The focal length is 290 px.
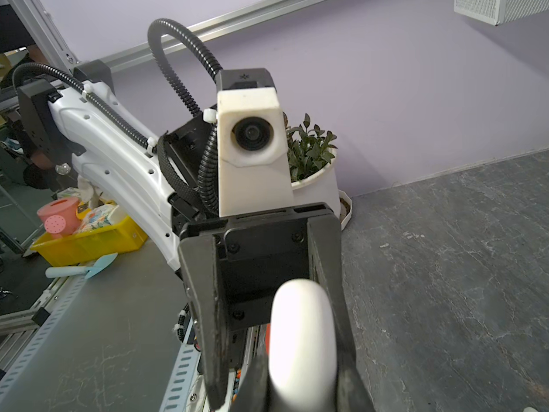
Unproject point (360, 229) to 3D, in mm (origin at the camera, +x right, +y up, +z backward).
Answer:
(176, -43, -577)

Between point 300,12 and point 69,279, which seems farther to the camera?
point 69,279

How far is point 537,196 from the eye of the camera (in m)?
0.487

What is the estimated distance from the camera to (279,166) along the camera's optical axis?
0.574 feet

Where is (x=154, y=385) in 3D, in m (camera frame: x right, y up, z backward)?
(-0.182, -0.259, -0.473)

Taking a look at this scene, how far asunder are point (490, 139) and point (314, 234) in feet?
2.185

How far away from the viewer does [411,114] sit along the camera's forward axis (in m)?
0.612

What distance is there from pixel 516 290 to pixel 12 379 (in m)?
0.864

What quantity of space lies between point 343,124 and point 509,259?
388 mm

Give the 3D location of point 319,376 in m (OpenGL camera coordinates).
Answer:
(0.013, -0.043, -0.079)

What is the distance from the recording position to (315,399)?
7.7 cm

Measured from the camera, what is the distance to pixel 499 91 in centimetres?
57.3

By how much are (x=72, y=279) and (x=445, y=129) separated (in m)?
0.960

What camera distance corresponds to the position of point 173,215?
315 mm

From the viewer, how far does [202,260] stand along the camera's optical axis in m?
0.161

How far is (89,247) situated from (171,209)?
0.602 meters

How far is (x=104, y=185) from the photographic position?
1.392 feet

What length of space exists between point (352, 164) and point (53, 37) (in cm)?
65.6

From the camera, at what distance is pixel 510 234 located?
44.8 cm

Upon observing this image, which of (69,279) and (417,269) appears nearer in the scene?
(417,269)

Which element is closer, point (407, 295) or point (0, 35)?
point (407, 295)

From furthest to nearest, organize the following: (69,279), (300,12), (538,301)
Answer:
(69,279)
(300,12)
(538,301)

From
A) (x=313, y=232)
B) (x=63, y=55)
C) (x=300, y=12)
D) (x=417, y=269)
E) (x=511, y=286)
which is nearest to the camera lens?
(x=313, y=232)
